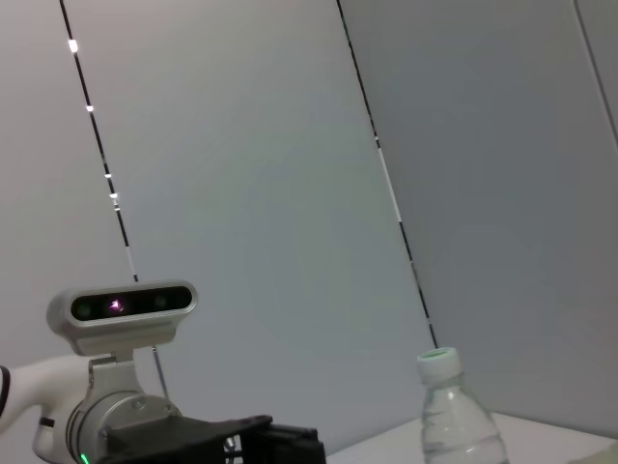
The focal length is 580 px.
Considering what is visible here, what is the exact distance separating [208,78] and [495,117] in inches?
16.52

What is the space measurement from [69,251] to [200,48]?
0.344 metres

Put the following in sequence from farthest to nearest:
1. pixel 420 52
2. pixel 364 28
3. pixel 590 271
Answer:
1. pixel 364 28
2. pixel 420 52
3. pixel 590 271

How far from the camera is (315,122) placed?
89.9cm

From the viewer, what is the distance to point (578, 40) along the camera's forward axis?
21.55 inches

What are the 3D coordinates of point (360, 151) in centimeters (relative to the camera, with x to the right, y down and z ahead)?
(7.1, -12.9, 91.5)

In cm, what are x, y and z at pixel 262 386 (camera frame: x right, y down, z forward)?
(-7.6, 21.6, 83.0)

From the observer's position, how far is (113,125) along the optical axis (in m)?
0.814

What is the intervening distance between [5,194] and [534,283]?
668 millimetres

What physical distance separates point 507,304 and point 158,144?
1.698ft

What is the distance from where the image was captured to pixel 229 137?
0.858 metres

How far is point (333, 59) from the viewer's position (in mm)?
920

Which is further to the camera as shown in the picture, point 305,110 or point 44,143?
point 305,110

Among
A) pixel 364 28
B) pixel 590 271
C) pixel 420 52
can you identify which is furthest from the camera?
pixel 364 28

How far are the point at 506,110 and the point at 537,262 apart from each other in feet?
0.575

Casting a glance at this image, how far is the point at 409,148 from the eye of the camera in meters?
0.844

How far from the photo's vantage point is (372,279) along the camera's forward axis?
35.25 inches

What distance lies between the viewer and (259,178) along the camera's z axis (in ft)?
2.834

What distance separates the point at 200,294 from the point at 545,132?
489 mm

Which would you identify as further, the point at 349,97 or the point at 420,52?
the point at 349,97

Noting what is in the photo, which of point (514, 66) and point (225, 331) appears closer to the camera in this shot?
point (514, 66)

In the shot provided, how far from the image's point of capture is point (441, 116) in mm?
760

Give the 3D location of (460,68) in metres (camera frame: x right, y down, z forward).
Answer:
(0.173, -0.198, 0.705)
